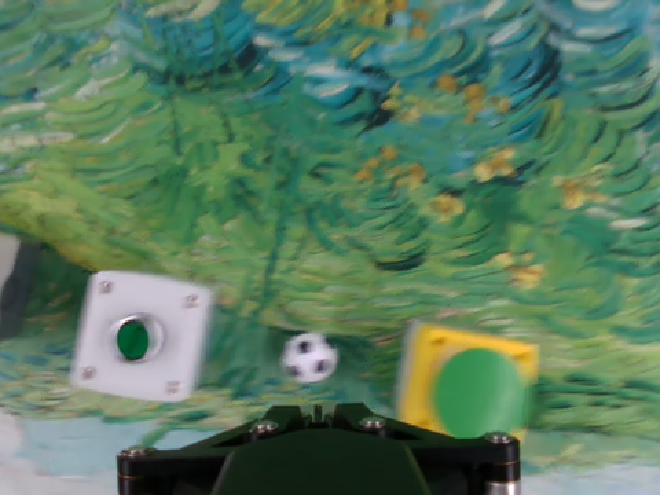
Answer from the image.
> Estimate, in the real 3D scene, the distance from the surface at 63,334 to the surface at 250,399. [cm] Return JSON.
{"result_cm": 14.3}
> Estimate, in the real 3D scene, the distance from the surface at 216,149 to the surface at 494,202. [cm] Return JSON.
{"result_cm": 20.9}
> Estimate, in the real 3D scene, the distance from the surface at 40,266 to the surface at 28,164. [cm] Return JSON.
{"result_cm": 7.3}
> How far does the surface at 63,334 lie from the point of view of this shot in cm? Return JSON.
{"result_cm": 44.7}
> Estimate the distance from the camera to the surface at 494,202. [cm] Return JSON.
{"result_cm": 46.4}
